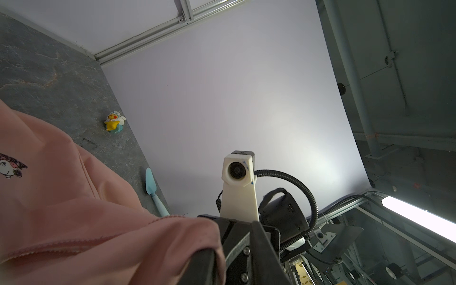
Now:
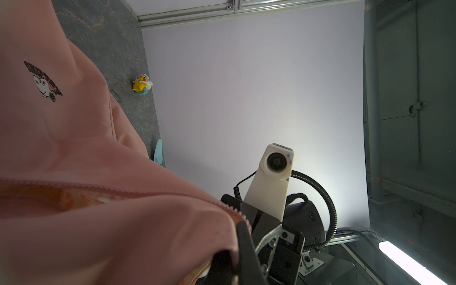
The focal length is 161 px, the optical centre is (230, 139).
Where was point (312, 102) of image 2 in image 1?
[286, 86]
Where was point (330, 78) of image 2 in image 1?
[297, 59]
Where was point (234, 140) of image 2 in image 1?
[221, 145]
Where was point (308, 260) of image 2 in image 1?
[321, 236]
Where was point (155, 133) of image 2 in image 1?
[142, 163]
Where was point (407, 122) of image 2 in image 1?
[386, 74]
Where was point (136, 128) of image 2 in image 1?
[120, 166]
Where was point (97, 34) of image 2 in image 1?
[53, 90]
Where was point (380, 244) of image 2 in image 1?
[383, 200]
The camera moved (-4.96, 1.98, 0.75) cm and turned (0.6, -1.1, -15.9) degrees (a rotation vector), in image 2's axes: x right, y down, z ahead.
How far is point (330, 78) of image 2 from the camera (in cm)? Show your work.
In image 1: (297, 59)
Lens distortion: small, but non-square pixels can throw off triangulation
Estimated depth ~ 71.4 cm
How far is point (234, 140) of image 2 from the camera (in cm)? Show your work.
In image 1: (221, 145)
Lens distortion: small
Corrected for the turn = (221, 145) rotated by (-0.6, 1.1, 15.9) degrees = (223, 144)
Disparity in x = 223 - 234 = -11 px
Pixels from centre = 223 - 230 = -7 px
Depth = (focal length * move right - pixels from centre * move ahead) / disparity = (161 * (-4.96) - (-7) * 0.75) / (-11) = (-798.56 - (-5.25)) / (-11) = -793.31 / (-11) = 72.1 cm
